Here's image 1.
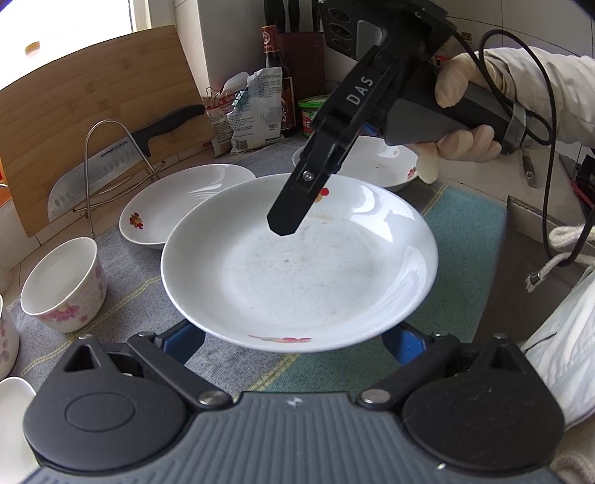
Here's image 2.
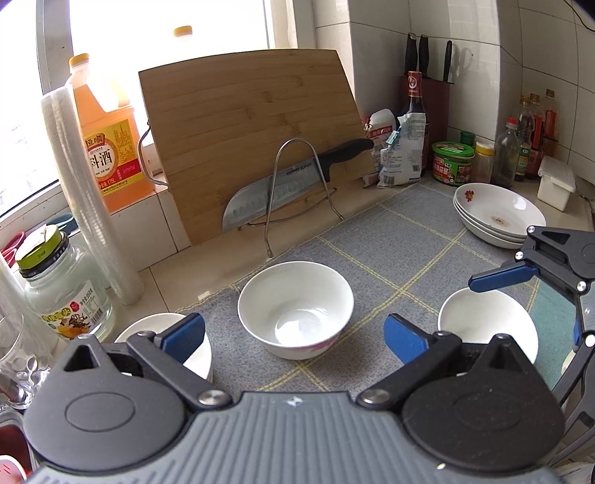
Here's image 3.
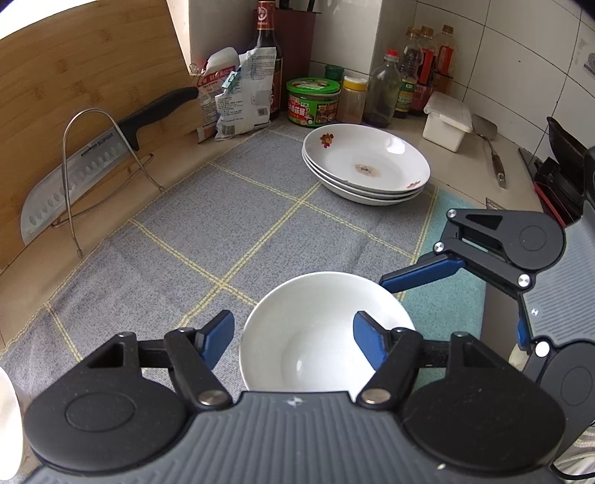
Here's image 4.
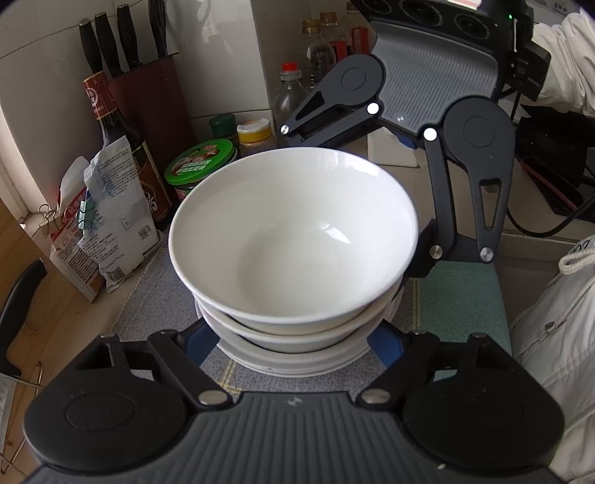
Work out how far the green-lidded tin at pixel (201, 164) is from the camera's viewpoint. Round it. around 0.34 m
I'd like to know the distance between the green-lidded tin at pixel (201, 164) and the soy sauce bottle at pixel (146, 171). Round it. around 0.07 m
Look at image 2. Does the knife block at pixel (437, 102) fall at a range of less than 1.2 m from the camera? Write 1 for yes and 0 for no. 1
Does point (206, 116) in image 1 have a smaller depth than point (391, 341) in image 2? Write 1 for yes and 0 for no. 0
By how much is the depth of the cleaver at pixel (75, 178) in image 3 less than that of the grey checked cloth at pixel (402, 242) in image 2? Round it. 0.16 m
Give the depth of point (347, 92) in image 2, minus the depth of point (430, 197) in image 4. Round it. 0.09 m
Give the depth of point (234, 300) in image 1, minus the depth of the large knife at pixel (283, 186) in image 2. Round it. -0.23 m
